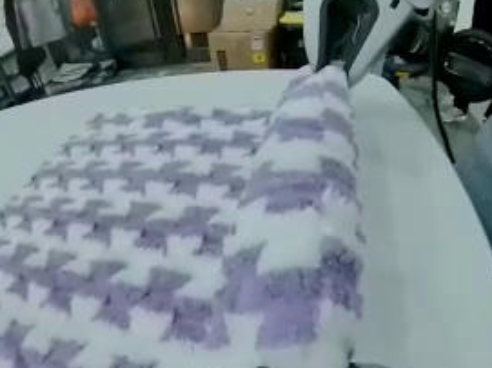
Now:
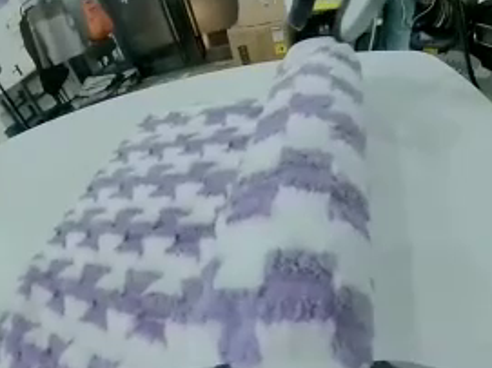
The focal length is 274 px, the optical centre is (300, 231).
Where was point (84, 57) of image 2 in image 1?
[63, 42]
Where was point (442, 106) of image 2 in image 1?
[382, 126]
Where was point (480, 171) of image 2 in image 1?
[402, 187]
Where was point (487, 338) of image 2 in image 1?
[381, 335]
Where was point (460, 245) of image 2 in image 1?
[369, 252]
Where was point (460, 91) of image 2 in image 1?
[403, 114]
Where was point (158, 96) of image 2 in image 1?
[124, 94]
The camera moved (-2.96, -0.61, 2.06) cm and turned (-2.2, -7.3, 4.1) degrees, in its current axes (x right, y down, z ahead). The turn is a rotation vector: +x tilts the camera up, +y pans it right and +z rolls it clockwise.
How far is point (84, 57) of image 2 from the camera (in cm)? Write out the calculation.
In image 1: (63, 42)
Lens distortion: too large to triangulate
Estimated depth ~ 258.7 cm
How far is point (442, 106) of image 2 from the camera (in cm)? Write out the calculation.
In image 1: (382, 126)
Lens distortion: too large to triangulate
Estimated depth ~ 26.4 cm
